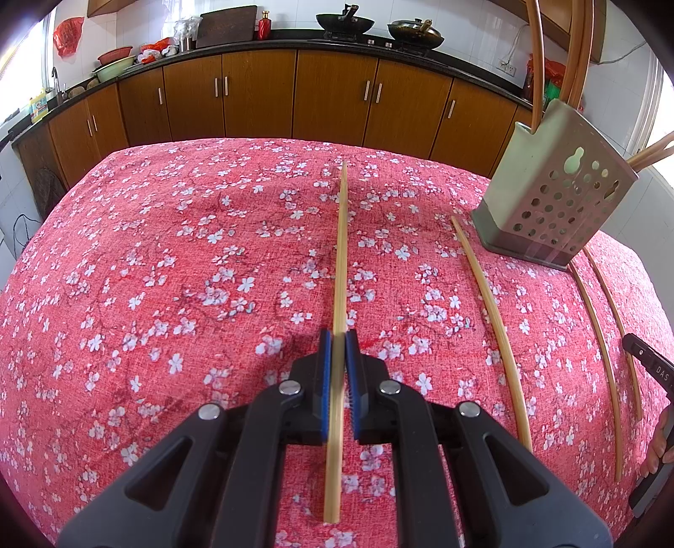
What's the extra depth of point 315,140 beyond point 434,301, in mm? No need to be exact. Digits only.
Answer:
1097
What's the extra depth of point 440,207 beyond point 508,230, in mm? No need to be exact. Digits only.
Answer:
40
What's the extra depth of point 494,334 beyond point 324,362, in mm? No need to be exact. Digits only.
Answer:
51
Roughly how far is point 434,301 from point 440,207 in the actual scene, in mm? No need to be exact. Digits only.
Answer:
111
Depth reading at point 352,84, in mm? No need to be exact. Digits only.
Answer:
1005
